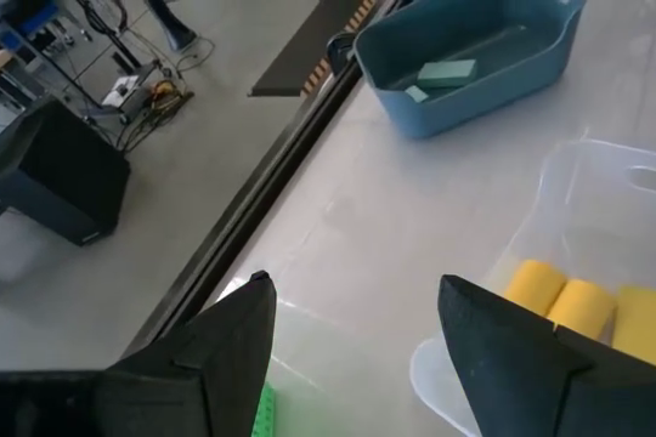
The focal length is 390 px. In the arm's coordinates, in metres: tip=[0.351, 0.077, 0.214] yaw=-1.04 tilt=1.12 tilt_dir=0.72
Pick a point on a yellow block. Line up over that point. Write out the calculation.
Yellow block: at (639, 340)
Spot straight below the gripper: (437, 420)
Error right in the image: about 0.120 m
Error up in the image: about 0.044 m
Image right, in the arm's axes = (cos(yaw), sin(yaw)) = (cos(-1.04), sin(-1.04)) = (0.506, -0.862)
Image up, in the arm's axes = (-sin(yaw), cos(yaw)) = (0.862, 0.506)
Move = error right * image right + error up * image up = 0.120 * (0.506, -0.862) + 0.044 * (0.862, 0.506) = (0.099, -0.081) m
Target = tip + move = (0.351, 0.077) + (0.099, -0.081) = (0.450, -0.004) m
Distance to move = sqrt(0.099^2 + (-0.081)^2) = 0.128 m
Lined up before the move (within 0.02 m)? 0.128 >= 0.02, so no
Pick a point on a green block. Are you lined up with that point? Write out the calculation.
Green block: at (447, 73)
Spot straight below the gripper: (437, 420)
Error right in the image: about 0.076 m
Error up in the image: about 0.363 m
Image right, in the arm's axes = (cos(yaw), sin(yaw)) = (cos(-1.04), sin(-1.04)) = (0.506, -0.862)
Image up, in the arm's axes = (-sin(yaw), cos(yaw)) = (0.862, 0.506)
Move = error right * image right + error up * image up = 0.076 * (0.506, -0.862) + 0.363 * (0.862, 0.506) = (0.351, 0.118) m
Target = tip + move = (0.351, 0.077) + (0.351, 0.118) = (0.702, 0.195) m
Distance to move = sqrt(0.351^2 + 0.118^2) = 0.370 m
Lined up (within 0.02 m)? 0.370 >= 0.02, so no
